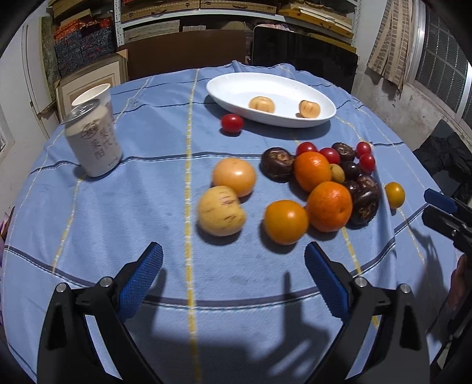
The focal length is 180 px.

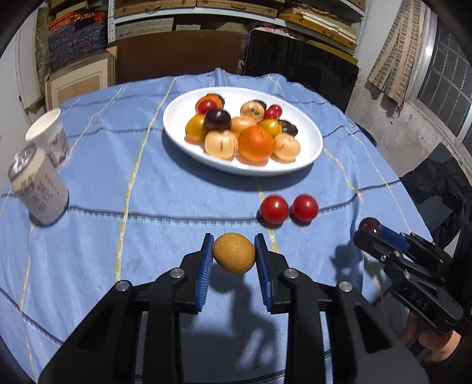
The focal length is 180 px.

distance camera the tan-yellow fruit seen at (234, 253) 10.2 cm
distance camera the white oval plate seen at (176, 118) 26.1 cm
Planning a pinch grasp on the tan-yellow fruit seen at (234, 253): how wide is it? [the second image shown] 2.8 cm
